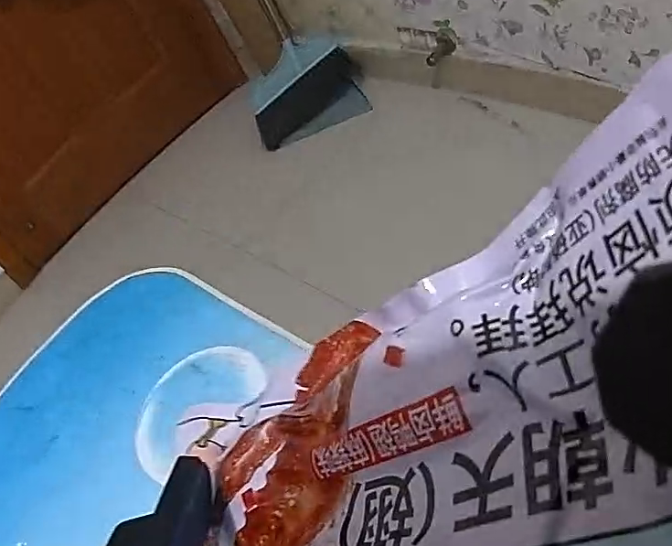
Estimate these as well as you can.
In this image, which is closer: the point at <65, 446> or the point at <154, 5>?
the point at <65, 446>
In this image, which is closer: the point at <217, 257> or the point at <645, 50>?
the point at <645, 50>
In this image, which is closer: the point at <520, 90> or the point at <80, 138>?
the point at <520, 90>
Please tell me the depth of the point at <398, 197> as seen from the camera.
approx. 104.6 cm
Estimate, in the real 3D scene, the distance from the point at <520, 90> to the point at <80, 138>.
approx. 107.4 cm
